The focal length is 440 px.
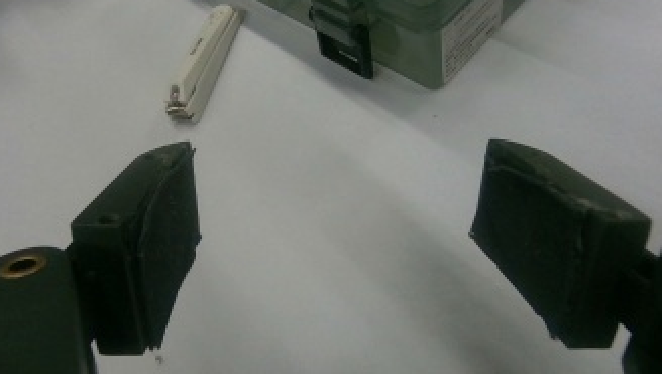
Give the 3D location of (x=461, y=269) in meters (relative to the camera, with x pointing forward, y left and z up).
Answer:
(0.133, -0.038, -0.024)

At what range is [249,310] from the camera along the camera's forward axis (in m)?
0.143

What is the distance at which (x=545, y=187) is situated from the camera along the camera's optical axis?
0.081m

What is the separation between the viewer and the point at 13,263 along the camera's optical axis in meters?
0.066

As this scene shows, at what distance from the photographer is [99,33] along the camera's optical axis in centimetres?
25.0

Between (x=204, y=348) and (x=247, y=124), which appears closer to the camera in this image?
(x=204, y=348)

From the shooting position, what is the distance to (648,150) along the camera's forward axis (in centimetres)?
13.7

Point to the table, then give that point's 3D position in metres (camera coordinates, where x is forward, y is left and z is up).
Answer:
[293, 178], at (0.164, 0.014, 0.003)

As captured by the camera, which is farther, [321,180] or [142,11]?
[142,11]

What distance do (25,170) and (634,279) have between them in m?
0.244

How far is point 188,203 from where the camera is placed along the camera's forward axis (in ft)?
0.305

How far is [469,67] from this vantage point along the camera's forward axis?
0.170 m

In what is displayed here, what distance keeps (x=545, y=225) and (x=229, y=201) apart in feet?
0.379

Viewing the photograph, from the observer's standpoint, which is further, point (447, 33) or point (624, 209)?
point (447, 33)

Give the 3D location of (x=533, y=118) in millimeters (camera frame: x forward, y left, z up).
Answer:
(153, -69, 23)

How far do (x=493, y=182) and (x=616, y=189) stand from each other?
60 millimetres

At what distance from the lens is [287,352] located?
5.27 inches

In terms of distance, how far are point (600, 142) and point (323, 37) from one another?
0.345ft
